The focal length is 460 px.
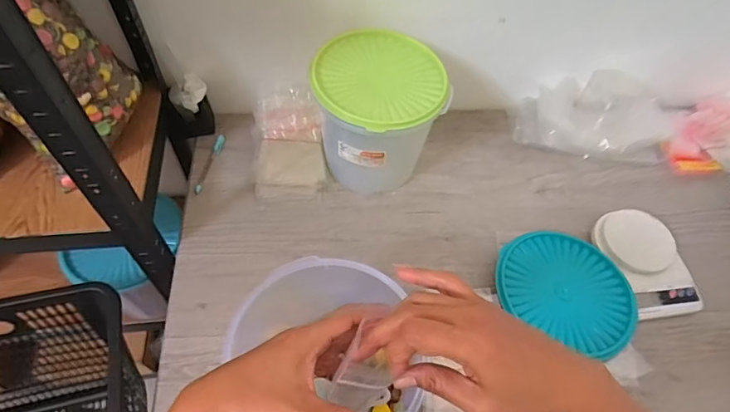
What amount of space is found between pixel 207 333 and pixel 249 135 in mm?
367

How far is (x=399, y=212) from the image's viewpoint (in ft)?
2.62

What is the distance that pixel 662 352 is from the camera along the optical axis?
68.5 centimetres

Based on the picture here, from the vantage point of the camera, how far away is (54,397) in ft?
2.75

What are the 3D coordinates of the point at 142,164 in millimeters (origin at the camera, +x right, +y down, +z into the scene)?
(-339, -64, 707)

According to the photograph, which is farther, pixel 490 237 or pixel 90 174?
pixel 490 237

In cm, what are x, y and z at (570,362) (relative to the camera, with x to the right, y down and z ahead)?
(13.5, 10.3, 30.5)

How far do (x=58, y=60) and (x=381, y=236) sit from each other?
50.6 cm

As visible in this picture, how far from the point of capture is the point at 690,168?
0.85m

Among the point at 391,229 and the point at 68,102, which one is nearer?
the point at 68,102

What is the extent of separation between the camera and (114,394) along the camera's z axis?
585 mm

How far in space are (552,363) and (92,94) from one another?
2.095 ft

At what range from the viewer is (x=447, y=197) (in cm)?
81.9

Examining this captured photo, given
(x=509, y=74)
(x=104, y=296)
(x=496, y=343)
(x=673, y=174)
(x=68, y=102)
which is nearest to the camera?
(x=496, y=343)

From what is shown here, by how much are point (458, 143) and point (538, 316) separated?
0.35m

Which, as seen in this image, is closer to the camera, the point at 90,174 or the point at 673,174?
the point at 90,174

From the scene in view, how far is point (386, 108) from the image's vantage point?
2.206 feet

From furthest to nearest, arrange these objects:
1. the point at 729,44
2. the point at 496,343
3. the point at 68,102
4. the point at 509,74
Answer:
the point at 509,74, the point at 729,44, the point at 68,102, the point at 496,343

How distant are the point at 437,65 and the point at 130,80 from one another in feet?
1.53

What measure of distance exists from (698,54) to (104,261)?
108.2cm

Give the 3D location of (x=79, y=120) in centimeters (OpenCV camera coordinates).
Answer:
(-31.0, -9.3, 50.3)

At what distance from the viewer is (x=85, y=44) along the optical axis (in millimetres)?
605

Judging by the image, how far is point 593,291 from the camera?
0.71 m
